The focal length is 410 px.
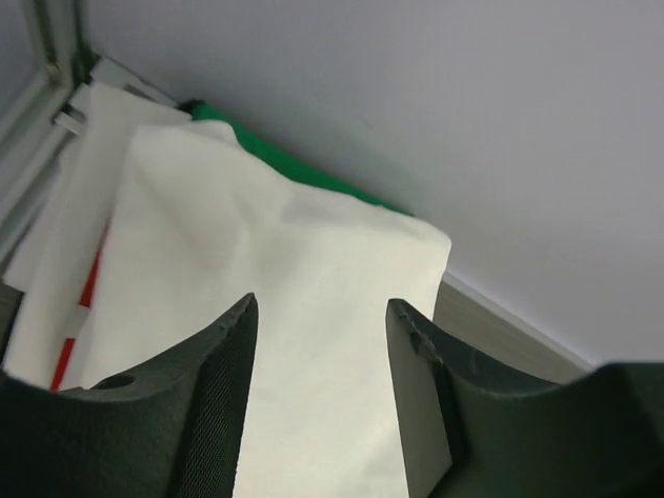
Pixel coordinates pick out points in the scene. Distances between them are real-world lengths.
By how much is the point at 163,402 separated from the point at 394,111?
0.788 feet

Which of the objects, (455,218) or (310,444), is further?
(455,218)

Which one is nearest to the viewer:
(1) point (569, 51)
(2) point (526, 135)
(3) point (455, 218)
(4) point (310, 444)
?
(1) point (569, 51)

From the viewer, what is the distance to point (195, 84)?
1.032 ft

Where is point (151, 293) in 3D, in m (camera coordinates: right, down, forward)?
(-0.110, 0.027, 0.250)

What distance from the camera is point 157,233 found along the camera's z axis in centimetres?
25.2

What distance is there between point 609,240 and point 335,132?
0.219 meters

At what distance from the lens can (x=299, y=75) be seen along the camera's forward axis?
0.265 m

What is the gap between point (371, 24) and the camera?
212 millimetres

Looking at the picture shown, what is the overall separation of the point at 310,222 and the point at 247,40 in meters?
0.119

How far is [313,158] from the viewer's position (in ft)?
1.144

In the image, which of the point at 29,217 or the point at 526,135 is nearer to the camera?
the point at 526,135

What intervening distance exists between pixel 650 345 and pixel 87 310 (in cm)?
53.9

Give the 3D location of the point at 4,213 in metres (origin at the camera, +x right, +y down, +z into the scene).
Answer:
(-0.225, -0.025, 0.282)

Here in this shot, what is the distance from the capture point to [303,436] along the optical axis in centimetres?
27.1

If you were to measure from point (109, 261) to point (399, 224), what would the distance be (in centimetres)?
18.6

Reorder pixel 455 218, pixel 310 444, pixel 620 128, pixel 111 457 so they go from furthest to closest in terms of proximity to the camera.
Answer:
1. pixel 455 218
2. pixel 310 444
3. pixel 620 128
4. pixel 111 457

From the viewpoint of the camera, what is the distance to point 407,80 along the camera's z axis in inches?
9.35

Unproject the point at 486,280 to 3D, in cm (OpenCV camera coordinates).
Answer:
(16.7, 3.4, 44.4)

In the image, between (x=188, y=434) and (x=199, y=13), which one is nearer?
(x=188, y=434)

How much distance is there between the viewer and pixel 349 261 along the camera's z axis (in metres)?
0.278

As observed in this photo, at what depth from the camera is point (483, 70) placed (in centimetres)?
21.2

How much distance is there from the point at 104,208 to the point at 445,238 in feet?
0.742
